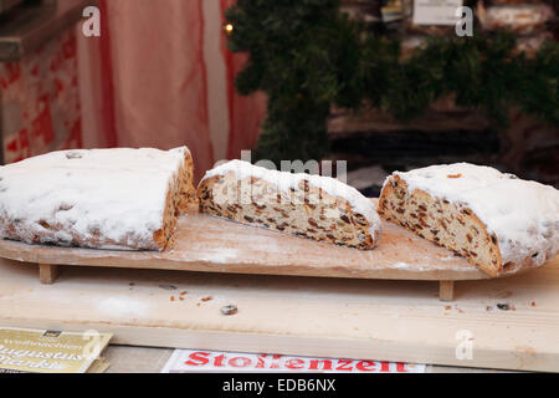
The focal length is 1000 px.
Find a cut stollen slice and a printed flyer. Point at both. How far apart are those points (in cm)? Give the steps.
Cut stollen slice: at (291, 204), depth ≈ 99.9 cm
Printed flyer: at (276, 365), depth ≈ 87.7 cm
Difference in the image plane ≈ 14.1 cm
Depth difference = 99.9 - 87.7 = 12.2 cm
Total distance = √(difference in the image plane² + depth difference²) = √(14.1² + 12.2²) = 18.6 cm
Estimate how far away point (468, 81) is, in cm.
109.6
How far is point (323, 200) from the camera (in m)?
0.979
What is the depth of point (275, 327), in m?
0.903
